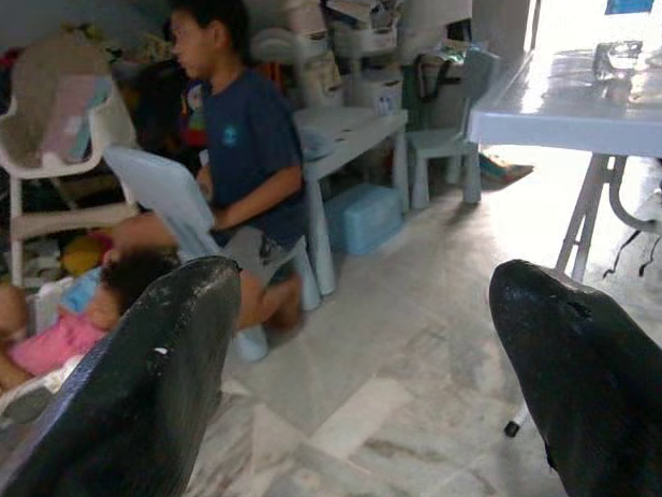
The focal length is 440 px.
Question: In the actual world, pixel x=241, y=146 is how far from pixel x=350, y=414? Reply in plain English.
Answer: Pixel x=350, y=414 lies at a distance from pixel x=241, y=146 of about 70.0 cm.

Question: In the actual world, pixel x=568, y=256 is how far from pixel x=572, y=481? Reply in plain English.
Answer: Pixel x=572, y=481 lies at a distance from pixel x=568, y=256 of about 110.5 cm.

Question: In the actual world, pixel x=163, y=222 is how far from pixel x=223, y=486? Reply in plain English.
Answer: Pixel x=223, y=486 lies at a distance from pixel x=163, y=222 of about 64.2 cm.

